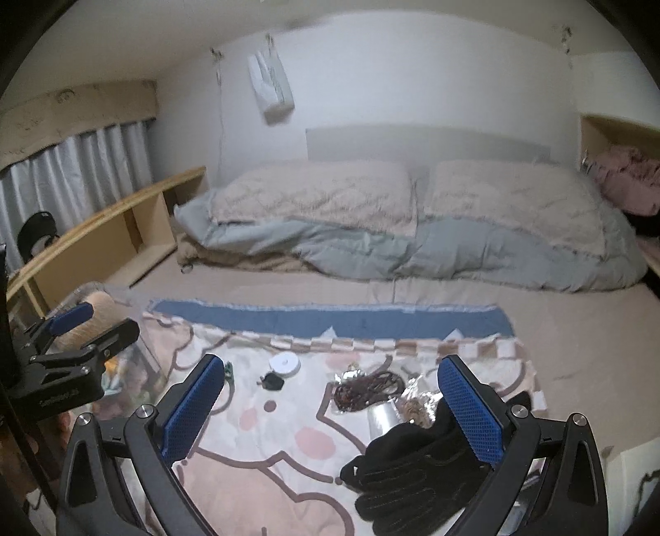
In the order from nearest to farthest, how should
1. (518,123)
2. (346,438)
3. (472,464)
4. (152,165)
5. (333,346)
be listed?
(472,464) < (346,438) < (333,346) < (518,123) < (152,165)

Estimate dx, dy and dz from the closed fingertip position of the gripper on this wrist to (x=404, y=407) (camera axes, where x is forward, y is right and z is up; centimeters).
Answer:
(19.8, 10.9, -15.1)

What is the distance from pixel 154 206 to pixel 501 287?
4.239ft

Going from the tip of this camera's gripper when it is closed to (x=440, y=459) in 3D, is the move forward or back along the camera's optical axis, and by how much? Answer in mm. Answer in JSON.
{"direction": "forward", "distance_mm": 75}

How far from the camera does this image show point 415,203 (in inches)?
26.47

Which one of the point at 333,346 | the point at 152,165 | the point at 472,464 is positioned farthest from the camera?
the point at 152,165

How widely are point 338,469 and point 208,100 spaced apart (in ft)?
4.793

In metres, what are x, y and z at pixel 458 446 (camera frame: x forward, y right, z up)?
(0.212, 0.144, -0.186)

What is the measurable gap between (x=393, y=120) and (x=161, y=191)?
3.331 ft

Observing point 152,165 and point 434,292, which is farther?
point 152,165

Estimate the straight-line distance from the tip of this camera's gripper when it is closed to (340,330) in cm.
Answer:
36.2

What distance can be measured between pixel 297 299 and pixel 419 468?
1.543 ft

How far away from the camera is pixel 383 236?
0.644 metres

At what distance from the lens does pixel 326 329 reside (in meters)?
0.492

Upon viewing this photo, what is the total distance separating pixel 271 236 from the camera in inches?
27.71

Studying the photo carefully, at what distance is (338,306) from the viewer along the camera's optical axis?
1.824ft

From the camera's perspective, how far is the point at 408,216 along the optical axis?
25.22 inches

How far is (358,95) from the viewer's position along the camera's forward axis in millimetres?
846

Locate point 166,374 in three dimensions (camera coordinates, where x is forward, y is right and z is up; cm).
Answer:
(40.9, -32.7, -19.2)

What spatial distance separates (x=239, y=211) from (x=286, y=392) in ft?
1.911

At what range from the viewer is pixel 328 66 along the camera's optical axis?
787 mm

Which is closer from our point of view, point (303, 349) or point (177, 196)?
point (303, 349)

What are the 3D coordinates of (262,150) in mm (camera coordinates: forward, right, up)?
(1056, -312, 606)

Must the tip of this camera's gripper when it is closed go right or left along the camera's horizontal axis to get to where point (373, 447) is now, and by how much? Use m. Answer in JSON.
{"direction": "right", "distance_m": 0.051}

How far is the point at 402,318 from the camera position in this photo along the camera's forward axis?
0.492m

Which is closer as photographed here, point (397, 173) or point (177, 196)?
point (397, 173)

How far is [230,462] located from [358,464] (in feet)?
0.586
